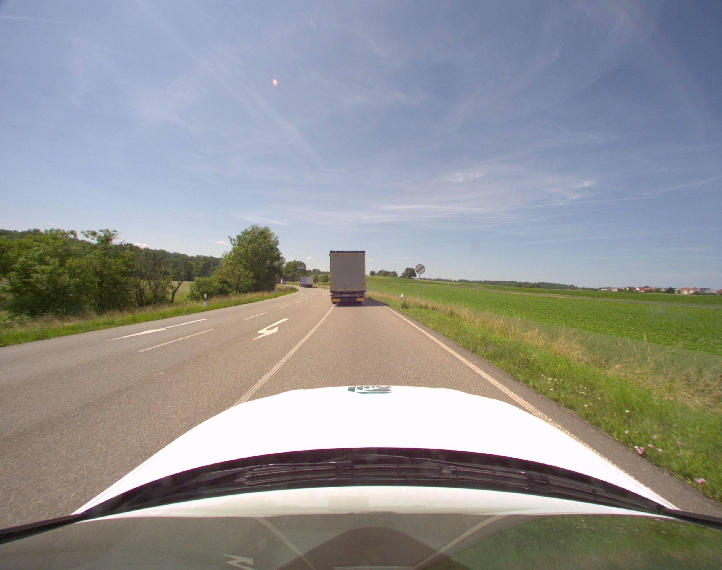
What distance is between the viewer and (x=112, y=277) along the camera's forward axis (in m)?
18.2

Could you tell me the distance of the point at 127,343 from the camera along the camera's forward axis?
293 inches

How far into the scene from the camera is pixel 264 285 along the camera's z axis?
54.9 m

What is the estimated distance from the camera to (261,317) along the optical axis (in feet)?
43.0

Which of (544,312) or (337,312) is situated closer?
(337,312)

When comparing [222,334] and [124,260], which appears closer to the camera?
[222,334]

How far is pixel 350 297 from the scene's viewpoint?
21115 millimetres

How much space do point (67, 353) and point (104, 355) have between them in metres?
1.22

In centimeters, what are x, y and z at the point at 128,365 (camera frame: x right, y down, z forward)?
(-451, 154, 512)

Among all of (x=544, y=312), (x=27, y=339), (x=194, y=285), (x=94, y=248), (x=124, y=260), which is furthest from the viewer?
(x=544, y=312)

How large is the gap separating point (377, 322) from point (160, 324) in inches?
350

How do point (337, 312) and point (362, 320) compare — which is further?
point (337, 312)

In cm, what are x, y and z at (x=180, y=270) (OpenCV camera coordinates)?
(-1802, -124, 2620)

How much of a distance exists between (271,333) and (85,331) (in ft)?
21.3

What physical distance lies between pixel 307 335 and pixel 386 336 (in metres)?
2.40

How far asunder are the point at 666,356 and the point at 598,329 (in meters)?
10.9

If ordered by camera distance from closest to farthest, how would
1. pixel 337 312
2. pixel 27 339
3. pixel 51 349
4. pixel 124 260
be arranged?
1. pixel 51 349
2. pixel 27 339
3. pixel 337 312
4. pixel 124 260

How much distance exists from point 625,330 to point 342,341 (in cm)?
2316

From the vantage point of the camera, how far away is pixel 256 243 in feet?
182

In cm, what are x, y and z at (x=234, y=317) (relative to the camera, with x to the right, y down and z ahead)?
(-652, 166, 1343)

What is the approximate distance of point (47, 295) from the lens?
16541 mm

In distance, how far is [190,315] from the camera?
47.3 ft

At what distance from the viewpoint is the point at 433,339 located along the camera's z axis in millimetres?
7558
